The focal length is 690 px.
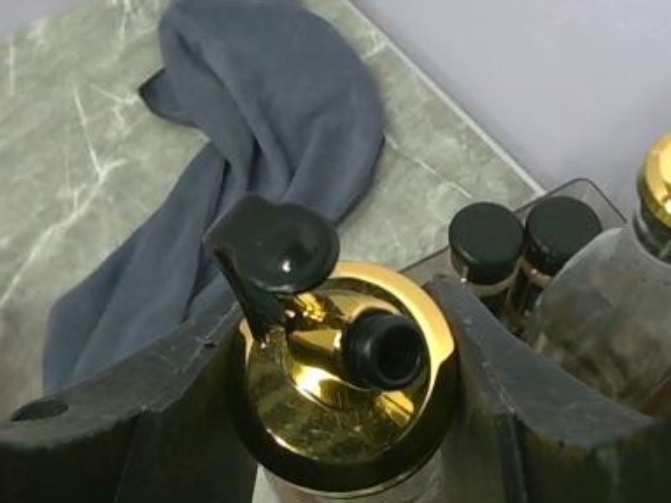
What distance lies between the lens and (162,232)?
1.597ft

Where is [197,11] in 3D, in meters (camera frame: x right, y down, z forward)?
(-0.116, -0.201, 0.572)

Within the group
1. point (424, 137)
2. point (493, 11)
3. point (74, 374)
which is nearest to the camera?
point (74, 374)

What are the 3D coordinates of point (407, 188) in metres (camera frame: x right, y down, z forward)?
(0.054, -0.047, 0.509)

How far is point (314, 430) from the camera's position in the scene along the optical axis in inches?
4.21

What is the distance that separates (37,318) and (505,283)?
31.7cm

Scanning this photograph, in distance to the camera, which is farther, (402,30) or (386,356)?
(402,30)

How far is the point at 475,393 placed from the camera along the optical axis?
0.09 meters

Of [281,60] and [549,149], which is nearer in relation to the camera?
[549,149]

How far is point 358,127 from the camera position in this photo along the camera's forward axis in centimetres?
51.6

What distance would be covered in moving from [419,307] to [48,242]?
1.505ft

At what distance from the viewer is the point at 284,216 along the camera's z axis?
9.9cm

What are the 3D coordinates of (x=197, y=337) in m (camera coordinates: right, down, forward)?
(-0.021, 0.013, 0.106)

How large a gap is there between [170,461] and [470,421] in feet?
0.11

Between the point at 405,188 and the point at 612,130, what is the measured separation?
0.496ft

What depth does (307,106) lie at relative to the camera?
53.2cm

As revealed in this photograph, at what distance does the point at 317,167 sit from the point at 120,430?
44.1 centimetres

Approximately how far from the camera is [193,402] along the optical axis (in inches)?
3.36

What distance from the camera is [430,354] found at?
0.11 metres

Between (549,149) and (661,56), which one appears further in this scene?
(549,149)

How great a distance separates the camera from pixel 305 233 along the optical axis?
0.10 metres

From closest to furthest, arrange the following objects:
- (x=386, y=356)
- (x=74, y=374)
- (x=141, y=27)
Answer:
(x=386, y=356), (x=74, y=374), (x=141, y=27)

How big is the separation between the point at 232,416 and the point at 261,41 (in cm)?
49.4
